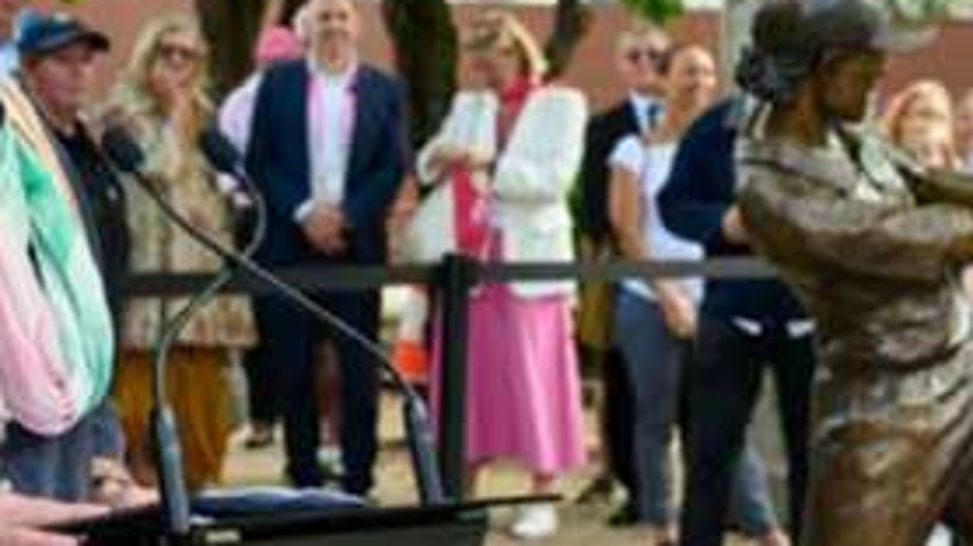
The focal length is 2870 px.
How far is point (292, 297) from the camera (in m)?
2.499
